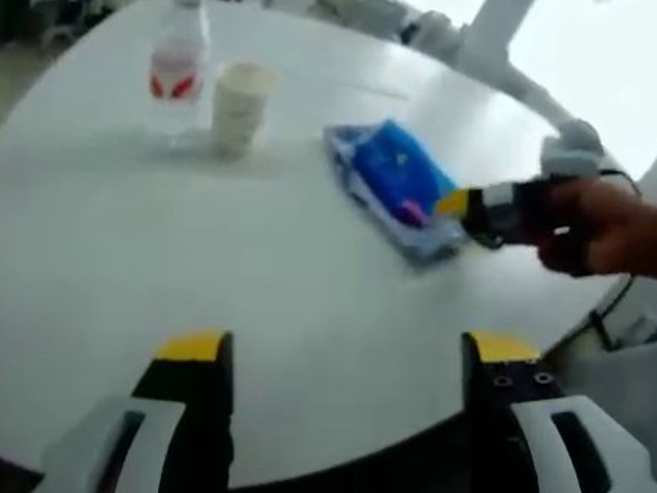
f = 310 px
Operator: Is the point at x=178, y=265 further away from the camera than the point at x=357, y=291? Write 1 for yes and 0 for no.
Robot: 0
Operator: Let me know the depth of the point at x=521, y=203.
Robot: 8.8 inches
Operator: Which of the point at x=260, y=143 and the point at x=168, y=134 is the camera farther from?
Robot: the point at x=260, y=143
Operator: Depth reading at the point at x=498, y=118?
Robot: 33.6 inches
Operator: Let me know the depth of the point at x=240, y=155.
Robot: 12.0 inches
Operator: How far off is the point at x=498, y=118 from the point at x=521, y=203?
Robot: 33.3 inches
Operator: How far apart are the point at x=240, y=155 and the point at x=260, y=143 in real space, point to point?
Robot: 1.5 inches
